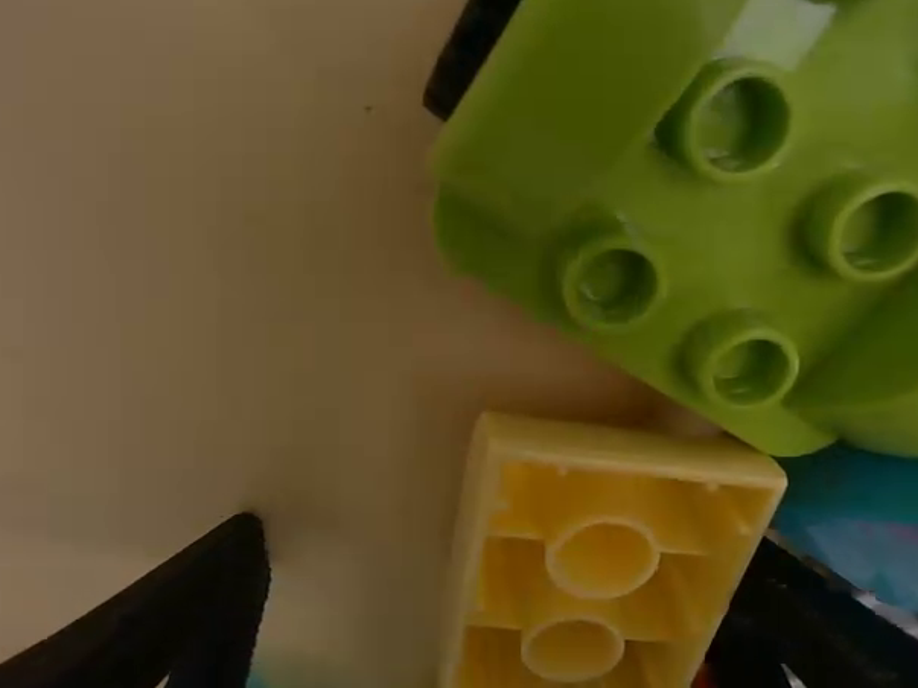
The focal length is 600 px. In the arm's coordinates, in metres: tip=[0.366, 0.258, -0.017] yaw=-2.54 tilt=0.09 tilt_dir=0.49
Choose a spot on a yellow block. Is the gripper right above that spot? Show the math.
Yellow block: at (629, 448)
Spot straight below the gripper: (477, 544)
Offset right in the picture: about 0.018 m
Offset up in the picture: about 0.033 m
Picture right, in the arm's axes = (cos(yaw), sin(yaw)) = (cos(-2.54), sin(-2.54)) = (-0.824, -0.566)
Picture up, in the arm's axes = (-sin(yaw), cos(yaw)) = (0.566, -0.824)
Move = offset right * picture right + offset up * picture up = 0.018 * (-0.824, -0.566) + 0.033 * (0.566, -0.824) = (0.004, -0.037) m
Target = tip + move = (0.366, 0.258) + (0.004, -0.037) = (0.370, 0.221) m
Length of the move = sqrt(0.004^2 + (-0.037)^2) = 0.037 m
Lined up (within 0.02 m)? 0.037 >= 0.02, so no
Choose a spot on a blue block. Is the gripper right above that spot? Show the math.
Blue block: at (880, 528)
Spot straight below the gripper: (477, 544)
Offset right in the picture: about 0.046 m
Offset up in the picture: about 0.023 m
Picture right, in the arm's axes = (cos(yaw), sin(yaw)) = (cos(-2.54), sin(-2.54)) = (-0.824, -0.566)
Picture up, in the arm's axes = (-sin(yaw), cos(yaw)) = (0.566, -0.824)
Move = offset right * picture right + offset up * picture up = 0.046 * (-0.824, -0.566) + 0.023 * (0.566, -0.824) = (-0.025, -0.045) m
Target = tip + move = (0.366, 0.258) + (-0.025, -0.045) = (0.341, 0.213) m
Length of the move = sqrt((-0.025)^2 + (-0.045)^2) = 0.051 m
Lined up (within 0.02 m)? 0.051 >= 0.02, so no
